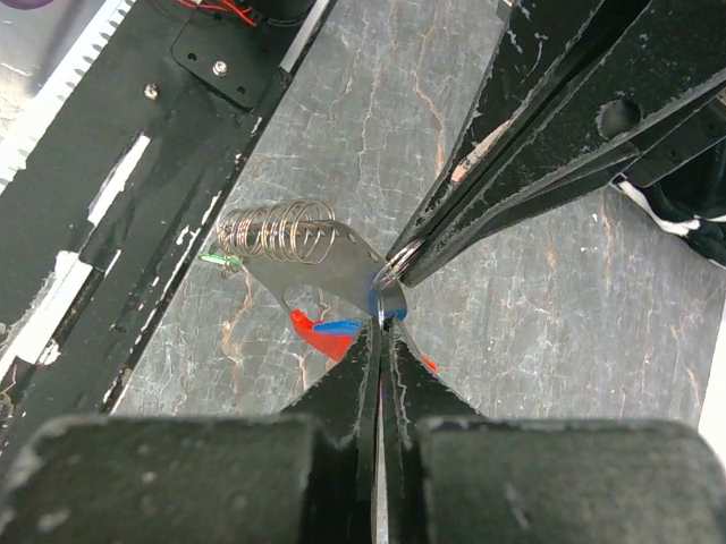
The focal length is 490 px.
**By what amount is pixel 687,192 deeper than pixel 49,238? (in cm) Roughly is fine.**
21 centimeters

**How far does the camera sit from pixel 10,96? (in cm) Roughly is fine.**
32 centimeters

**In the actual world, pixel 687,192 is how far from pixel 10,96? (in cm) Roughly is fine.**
62 centimeters

